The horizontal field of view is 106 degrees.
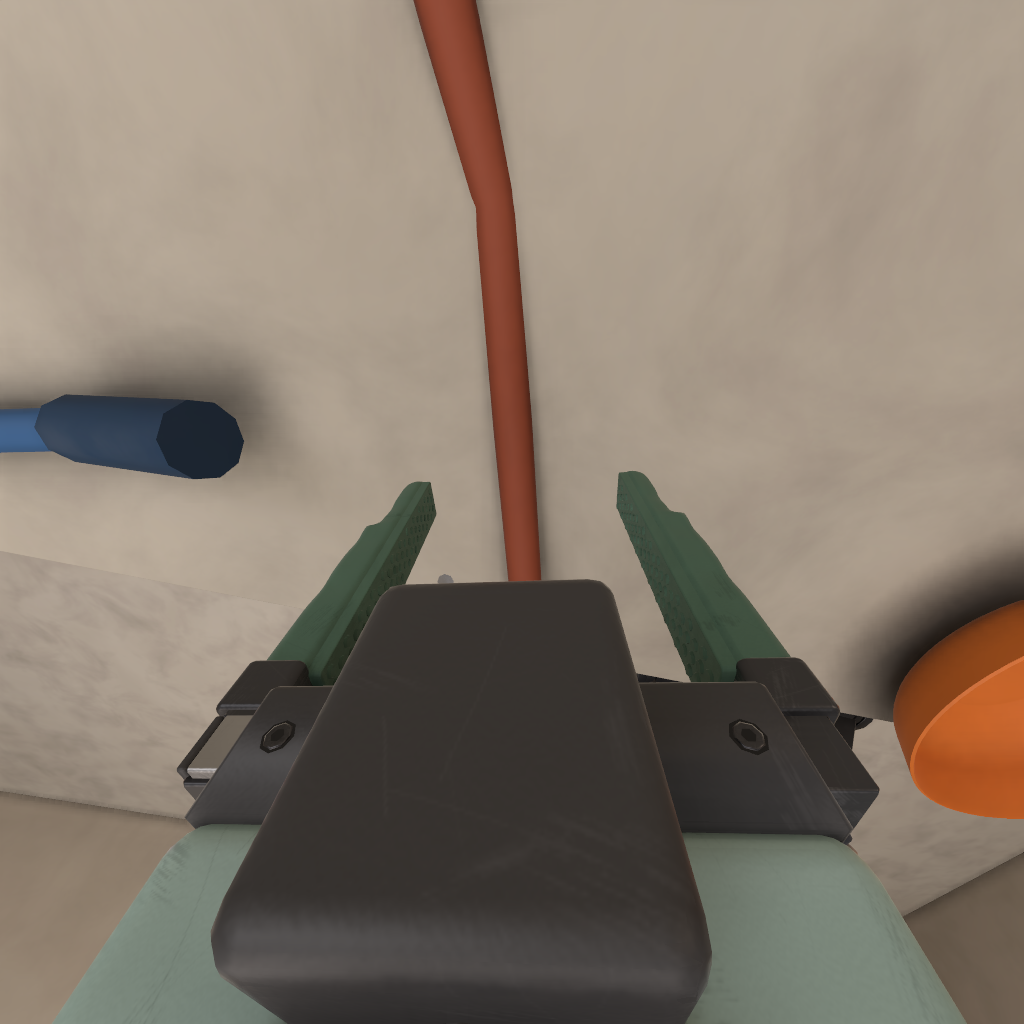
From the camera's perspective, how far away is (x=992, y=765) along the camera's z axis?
12.54 inches

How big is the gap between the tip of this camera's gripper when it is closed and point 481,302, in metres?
0.11

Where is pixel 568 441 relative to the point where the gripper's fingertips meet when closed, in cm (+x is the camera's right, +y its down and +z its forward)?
(3.0, -3.6, 6.6)

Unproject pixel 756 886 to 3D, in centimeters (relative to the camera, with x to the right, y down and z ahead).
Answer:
(2.5, 3.8, 3.8)

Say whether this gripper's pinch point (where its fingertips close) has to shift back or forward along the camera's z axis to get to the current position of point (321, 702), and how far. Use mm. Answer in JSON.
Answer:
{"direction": "back", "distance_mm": 107}

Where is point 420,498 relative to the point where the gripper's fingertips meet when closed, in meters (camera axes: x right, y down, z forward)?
(-0.042, 0.003, -0.016)

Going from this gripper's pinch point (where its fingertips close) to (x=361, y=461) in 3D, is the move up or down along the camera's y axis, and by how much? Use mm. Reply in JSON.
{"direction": "up", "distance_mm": 25}

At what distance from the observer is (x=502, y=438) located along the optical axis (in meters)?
0.23

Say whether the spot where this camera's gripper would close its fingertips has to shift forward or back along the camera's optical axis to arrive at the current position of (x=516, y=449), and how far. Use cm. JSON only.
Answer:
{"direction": "forward", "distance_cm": 5.7}

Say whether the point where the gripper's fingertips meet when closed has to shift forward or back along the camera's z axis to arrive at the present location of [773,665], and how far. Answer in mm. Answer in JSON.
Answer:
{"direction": "back", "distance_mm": 97}

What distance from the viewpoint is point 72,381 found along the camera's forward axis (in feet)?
0.76

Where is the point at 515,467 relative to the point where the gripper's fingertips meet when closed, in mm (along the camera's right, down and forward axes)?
(-3, -19, 62)

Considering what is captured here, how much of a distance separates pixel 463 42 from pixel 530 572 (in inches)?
10.02

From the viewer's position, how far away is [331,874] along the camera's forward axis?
0.082ft

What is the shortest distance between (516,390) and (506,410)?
0.040 ft

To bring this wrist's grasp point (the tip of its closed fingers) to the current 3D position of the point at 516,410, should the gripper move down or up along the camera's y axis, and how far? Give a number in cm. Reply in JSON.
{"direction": "up", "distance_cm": 5.0}

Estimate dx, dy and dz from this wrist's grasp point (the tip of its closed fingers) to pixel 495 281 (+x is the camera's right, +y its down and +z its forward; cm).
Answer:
(-1.4, -10.8, 2.3)

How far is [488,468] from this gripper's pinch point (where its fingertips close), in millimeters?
82

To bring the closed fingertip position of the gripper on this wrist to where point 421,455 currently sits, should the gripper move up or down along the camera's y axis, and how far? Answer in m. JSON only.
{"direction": "up", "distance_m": 0.028}
